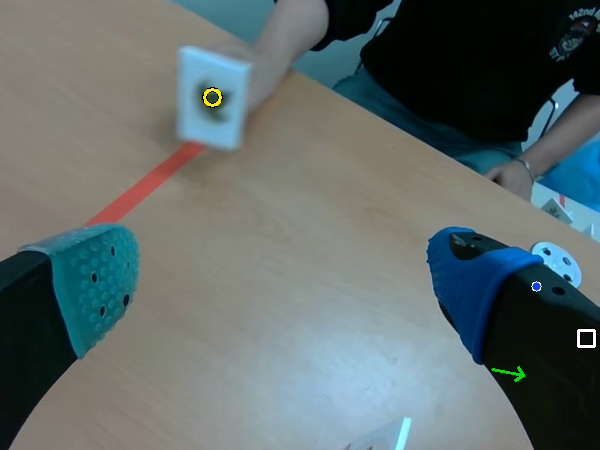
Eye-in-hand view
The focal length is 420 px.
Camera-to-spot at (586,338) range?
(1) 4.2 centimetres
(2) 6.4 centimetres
2
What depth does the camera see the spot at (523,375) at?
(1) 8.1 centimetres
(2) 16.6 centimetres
1
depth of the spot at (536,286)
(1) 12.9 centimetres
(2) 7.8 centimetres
2
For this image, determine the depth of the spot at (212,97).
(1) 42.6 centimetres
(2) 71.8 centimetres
1
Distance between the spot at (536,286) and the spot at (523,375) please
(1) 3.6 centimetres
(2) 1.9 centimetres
2
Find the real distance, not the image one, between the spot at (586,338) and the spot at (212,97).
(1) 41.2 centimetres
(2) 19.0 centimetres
1
